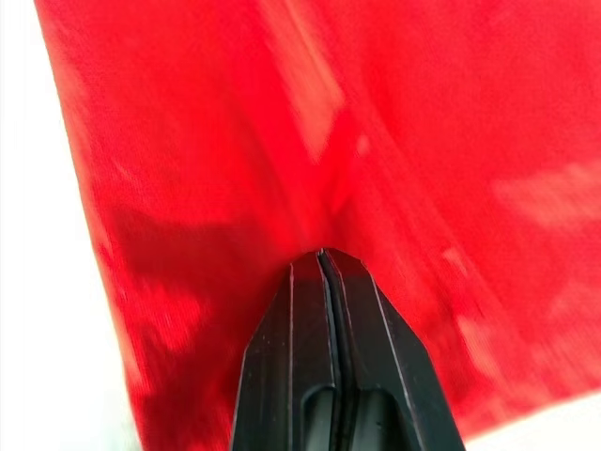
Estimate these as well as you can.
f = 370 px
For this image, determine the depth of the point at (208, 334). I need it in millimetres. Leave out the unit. 85
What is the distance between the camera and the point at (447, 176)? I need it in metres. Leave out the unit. 0.096
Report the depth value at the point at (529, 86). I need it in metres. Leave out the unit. 0.100
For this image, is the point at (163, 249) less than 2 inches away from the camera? nope
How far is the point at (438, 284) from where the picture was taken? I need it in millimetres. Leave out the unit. 91
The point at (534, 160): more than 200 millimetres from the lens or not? nope
